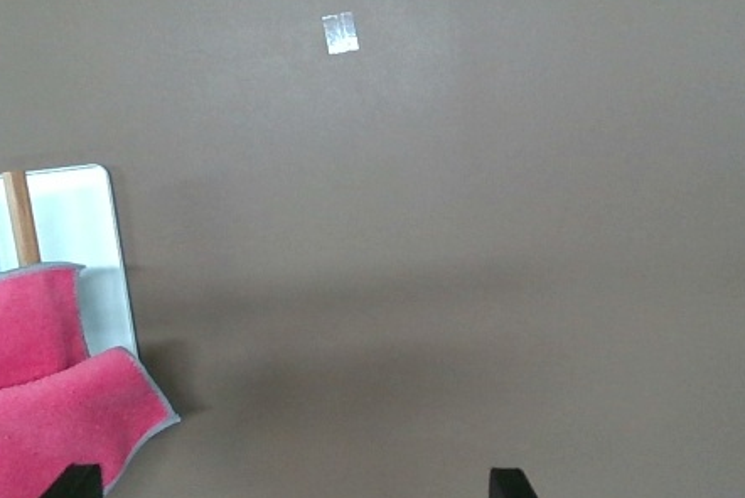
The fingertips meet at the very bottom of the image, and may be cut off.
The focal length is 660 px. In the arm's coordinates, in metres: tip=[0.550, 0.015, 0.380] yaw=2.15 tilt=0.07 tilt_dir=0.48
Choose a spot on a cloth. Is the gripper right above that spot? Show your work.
Cloth: pixel (26, 394)
Where the gripper would land: (331, 235)
Gap right in the image: about -0.200 m
Gap up in the image: about -0.079 m
Image right, in the arm's axes = (cos(yaw), sin(yaw)) = (cos(2.15), sin(2.15)) = (-0.547, 0.837)
Image up, in the arm's axes = (-sin(yaw), cos(yaw)) = (-0.837, -0.547)
Move = gap right * image right + gap up * image up = -0.200 * (-0.547, 0.837) + (-0.079) * (-0.837, -0.547) = (0.176, -0.124) m
Goal = tip + move = (0.550, 0.015) + (0.176, -0.124) = (0.726, -0.109) m
Length of the move = sqrt(0.176^2 + (-0.124)^2) = 0.215 m
Lined up (within 0.02 m)? 0.215 >= 0.02, so no
